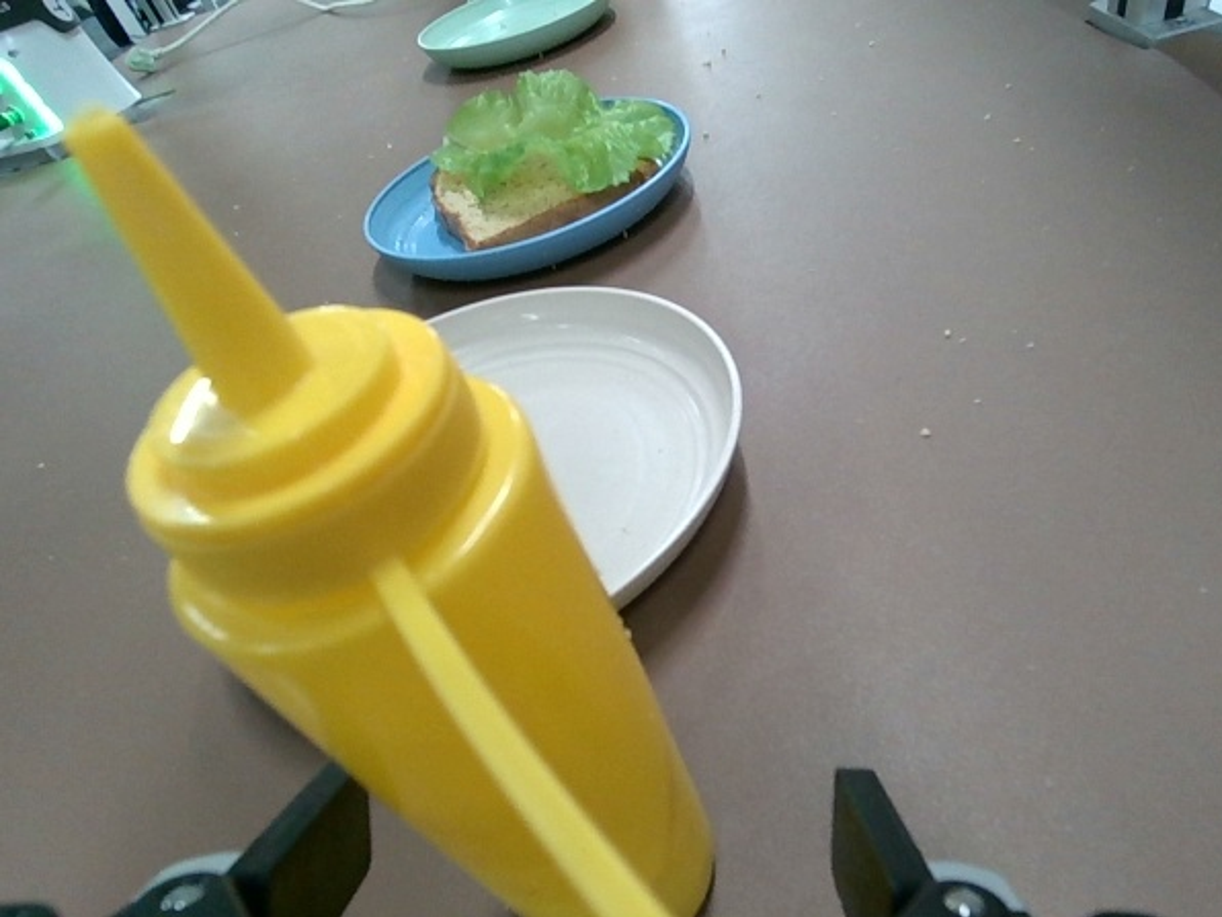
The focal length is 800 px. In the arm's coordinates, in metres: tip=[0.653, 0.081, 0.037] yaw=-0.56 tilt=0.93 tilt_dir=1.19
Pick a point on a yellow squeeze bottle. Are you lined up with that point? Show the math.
Yellow squeeze bottle: pixel (324, 452)
Going straight down, the gripper lands at: (608, 784)
Offset right in the picture ~ 0.003 m
Offset up in the picture ~ -0.016 m (measured in the arm's xy plane; from this camera angle, the point appears above the landing spot)
Picture right, in the arm's axes = (cos(yaw), sin(yaw)) = (cos(-0.56), sin(-0.56)) = (0.847, -0.531)
Picture up, in the arm's axes = (-sin(yaw), cos(yaw)) = (0.531, 0.847)
Move = offset right * picture right + offset up * picture up = 0.003 * (0.847, -0.531) + (-0.016) * (0.531, 0.847) = (-0.006, -0.015) m
New position = tip + move = (0.653, 0.081) + (-0.006, -0.015) = (0.647, 0.066) m
Distance to move = sqrt((-0.006)**2 + (-0.015)**2) = 0.016 m
Lined up (within 0.02 m)? 0.016 < 0.02, so yes
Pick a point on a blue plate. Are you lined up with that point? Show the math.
Blue plate: pixel (406, 234)
Going straight down, the gripper lands at: (608, 784)
Offset right in the picture ~ -0.149 m
Offset up in the picture ~ 0.381 m
Picture right, in the arm's axes = (cos(yaw), sin(yaw)) = (cos(-0.56), sin(-0.56)) = (0.847, -0.531)
Picture up, in the arm's axes = (-sin(yaw), cos(yaw)) = (0.531, 0.847)
Move = offset right * picture right + offset up * picture up = -0.149 * (0.847, -0.531) + 0.381 * (0.531, 0.847) = (0.076, 0.402) m
New position = tip + move = (0.653, 0.081) + (0.076, 0.402) = (0.729, 0.483) m
Distance to move = sqrt(0.076**2 + 0.402**2) = 0.409 m
Lined up (within 0.02 m)? 0.409 >= 0.02, so no
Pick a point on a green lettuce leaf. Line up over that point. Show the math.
Green lettuce leaf: pixel (554, 117)
Going straight down, the gripper lands at: (608, 784)
Offset right in the picture ~ -0.047 m
Offset up in the picture ~ 0.417 m
Picture right, in the arm's axes = (cos(yaw), sin(yaw)) = (cos(-0.56), sin(-0.56)) = (0.847, -0.531)
Picture up, in the arm's axes = (-sin(yaw), cos(yaw)) = (0.531, 0.847)
Move = offset right * picture right + offset up * picture up = -0.047 * (0.847, -0.531) + 0.417 * (0.531, 0.847) = (0.182, 0.378) m
New position = tip + move = (0.653, 0.081) + (0.182, 0.378) = (0.835, 0.459) m
Distance to move = sqrt(0.182**2 + 0.378**2) = 0.420 m
Lined up already (within 0.02 m)? 0.420 >= 0.02, so no
